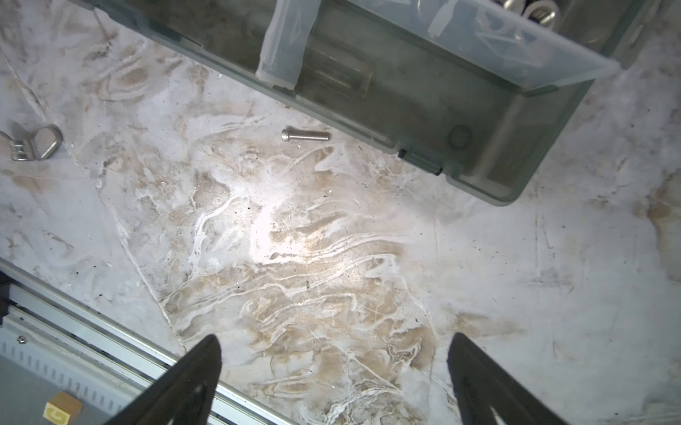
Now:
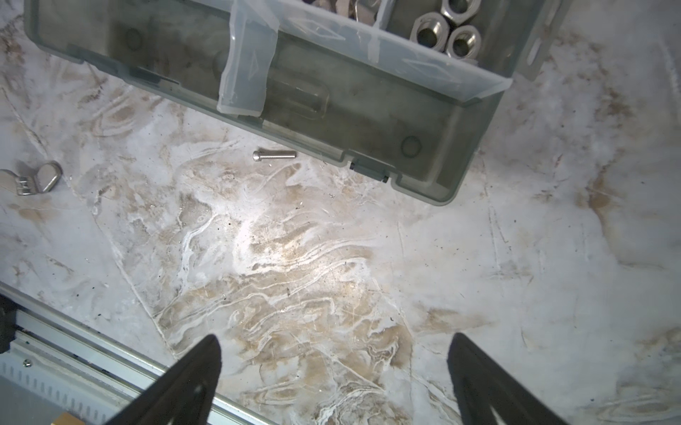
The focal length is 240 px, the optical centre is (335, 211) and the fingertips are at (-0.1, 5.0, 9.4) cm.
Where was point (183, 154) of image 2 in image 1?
[201, 128]
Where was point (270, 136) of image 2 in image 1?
[311, 112]
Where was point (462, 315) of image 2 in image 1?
[492, 321]
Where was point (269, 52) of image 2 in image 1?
[312, 14]
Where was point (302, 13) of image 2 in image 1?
out of view
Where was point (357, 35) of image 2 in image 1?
out of view
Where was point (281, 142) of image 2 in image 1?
[322, 119]
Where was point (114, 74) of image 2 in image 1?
[129, 25]
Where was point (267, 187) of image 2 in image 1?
[293, 171]
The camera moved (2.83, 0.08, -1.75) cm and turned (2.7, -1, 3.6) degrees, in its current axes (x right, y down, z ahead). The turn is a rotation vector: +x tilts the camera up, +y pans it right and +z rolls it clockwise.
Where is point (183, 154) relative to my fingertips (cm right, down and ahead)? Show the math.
Match in image 1: (201, 128)
Lens distortion: small
Corrected for the turn = (201, 128) rotated by (-2.7, 1, -3.6) degrees = (204, 149)
Disparity in x = 204 - 183 = 21 px
Pixels from centre = 204 - 335 = -131 px
Depth = (focal length × move right - pixels from centre × move ahead) / disparity = (240 × 2.83 - (-131) × (-1.75)) / 21 = (679.2 - 229.25) / 21 = 449.95 / 21 = 21.4 cm
Right of the camera ≈ -13.6 cm
Down from the camera ≈ -4.7 cm
From the fingertips = (right, down, depth) - fingertips = (-13.6, -4.7, 21.4) - (-0.1, 5.0, 9.4) = (-13.5, -9.7, 12.0) cm
Between the fingers? no
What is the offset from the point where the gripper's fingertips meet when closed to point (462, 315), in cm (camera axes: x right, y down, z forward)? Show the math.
Match in image 1: (492, 321)
Lens distortion: small
Corrected for the turn = (492, 321) rotated by (-2.7, 1, -3.6) degrees = (509, 326)
Disparity in x = 509 - 462 = 47 px
Pixels from centre = 509 - 335 = 174 px
Depth = (focal length × move right - pixels from centre × move ahead) / disparity = (240 × 2.83 - 174 × (-1.75)) / 47 = (679.2 - (-304.5)) / 47 = 983.7 / 47 = 20.9 cm
Right of the camera ≈ 11.1 cm
Down from the camera ≈ 8.6 cm
From the fingertips = (right, down, depth) - fingertips = (11.1, 8.6, 20.9) - (-0.1, 5.0, 9.4) = (11.2, 3.6, 11.5) cm
Between the fingers? no
